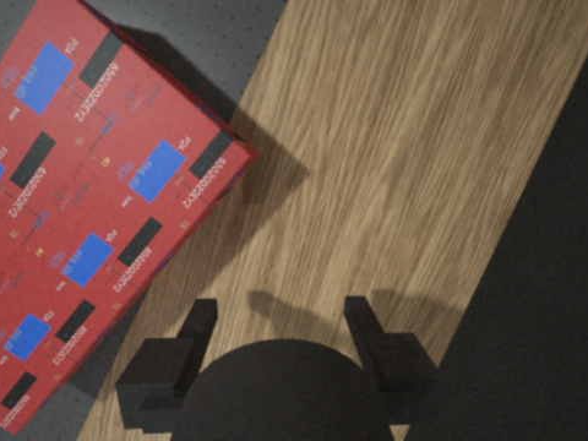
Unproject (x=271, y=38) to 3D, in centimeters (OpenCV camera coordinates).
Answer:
(-1.4, -11.0, 17.4)

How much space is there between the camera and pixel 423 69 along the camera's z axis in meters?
0.18

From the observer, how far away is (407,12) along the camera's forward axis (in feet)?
0.56

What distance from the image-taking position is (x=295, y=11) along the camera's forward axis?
17.1cm

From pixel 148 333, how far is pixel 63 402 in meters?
0.10

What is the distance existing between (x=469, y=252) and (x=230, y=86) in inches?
7.93

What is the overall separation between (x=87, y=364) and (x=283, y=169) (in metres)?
0.22

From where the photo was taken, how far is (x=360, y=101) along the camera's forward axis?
184 mm

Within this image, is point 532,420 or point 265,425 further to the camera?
point 532,420

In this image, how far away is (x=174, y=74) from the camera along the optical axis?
177 mm

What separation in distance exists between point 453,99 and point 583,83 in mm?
1355

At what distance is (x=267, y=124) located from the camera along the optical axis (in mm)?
186

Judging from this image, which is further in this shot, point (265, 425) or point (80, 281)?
point (80, 281)

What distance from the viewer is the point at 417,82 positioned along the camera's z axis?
0.596ft

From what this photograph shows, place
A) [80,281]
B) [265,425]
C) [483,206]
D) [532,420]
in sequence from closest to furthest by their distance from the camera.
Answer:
[265,425] → [80,281] → [483,206] → [532,420]

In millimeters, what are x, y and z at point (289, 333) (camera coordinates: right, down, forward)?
(-3, 88, 223)

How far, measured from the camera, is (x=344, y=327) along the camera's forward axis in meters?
0.22
